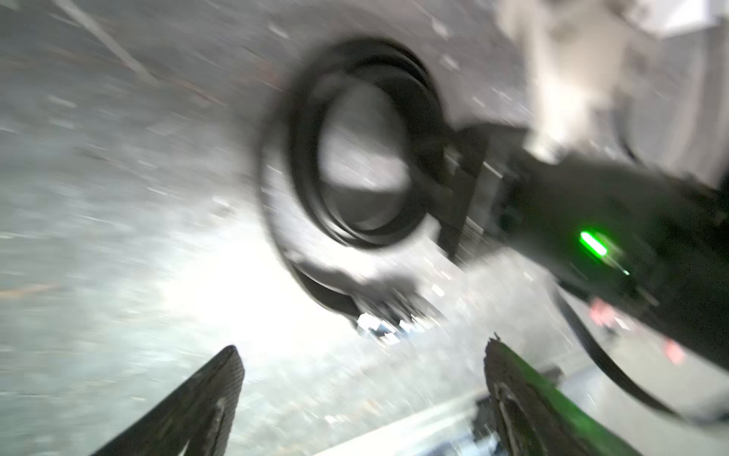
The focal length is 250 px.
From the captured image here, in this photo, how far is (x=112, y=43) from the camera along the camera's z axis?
0.423 ft

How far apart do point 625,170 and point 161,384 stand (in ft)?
0.920

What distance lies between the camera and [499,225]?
0.132 m

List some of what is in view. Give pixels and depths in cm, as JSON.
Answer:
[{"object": "coil", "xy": [354, 146], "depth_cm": 19.5}]

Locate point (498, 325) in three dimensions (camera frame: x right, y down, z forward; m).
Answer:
(0.173, 0.127, 0.328)

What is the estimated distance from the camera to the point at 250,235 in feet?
0.579

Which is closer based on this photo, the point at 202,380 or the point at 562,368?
the point at 202,380

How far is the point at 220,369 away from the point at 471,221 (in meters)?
0.117

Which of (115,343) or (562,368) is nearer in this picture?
(115,343)

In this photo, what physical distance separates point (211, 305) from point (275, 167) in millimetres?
99

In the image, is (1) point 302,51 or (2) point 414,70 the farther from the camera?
(2) point 414,70

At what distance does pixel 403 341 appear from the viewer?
0.856 feet

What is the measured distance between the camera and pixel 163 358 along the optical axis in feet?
0.556

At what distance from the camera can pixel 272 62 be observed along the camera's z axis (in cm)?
16.1

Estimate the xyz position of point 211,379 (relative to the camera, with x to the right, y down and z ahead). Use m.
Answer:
(-0.046, 0.045, 0.077)

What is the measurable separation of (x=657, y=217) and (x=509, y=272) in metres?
0.244

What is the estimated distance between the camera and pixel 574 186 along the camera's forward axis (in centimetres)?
10.8

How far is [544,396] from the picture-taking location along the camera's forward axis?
0.065 metres
